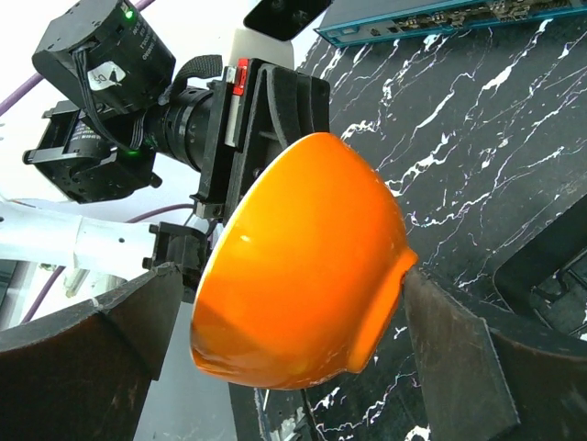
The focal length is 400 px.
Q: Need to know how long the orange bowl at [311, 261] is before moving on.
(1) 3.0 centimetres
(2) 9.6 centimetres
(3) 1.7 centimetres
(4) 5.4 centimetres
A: (2)
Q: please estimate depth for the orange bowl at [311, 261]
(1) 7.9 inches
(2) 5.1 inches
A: (2)
